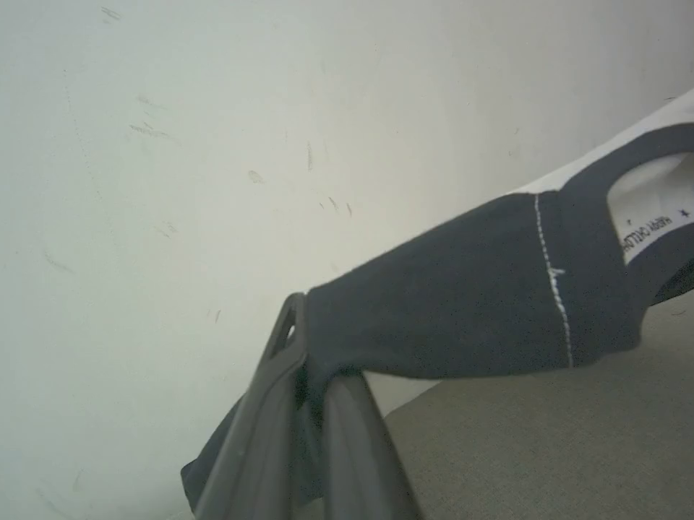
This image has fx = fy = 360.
Estimate depth: the pale wall seen at [76, 144]. Report lengths in meters.
Answer:
It's 0.281 meters away.
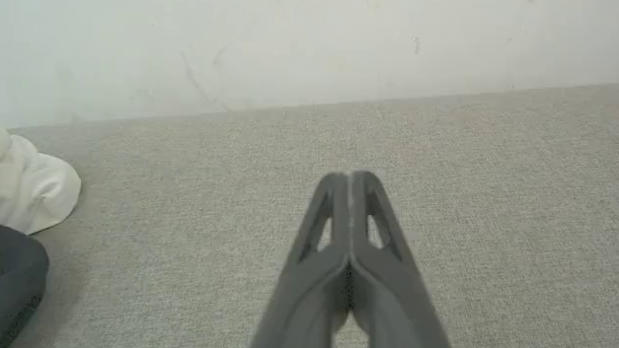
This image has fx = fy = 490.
Estimate depth: the point at [317, 19]. Report lengths in meters.
Answer:
It's 0.524 meters away.
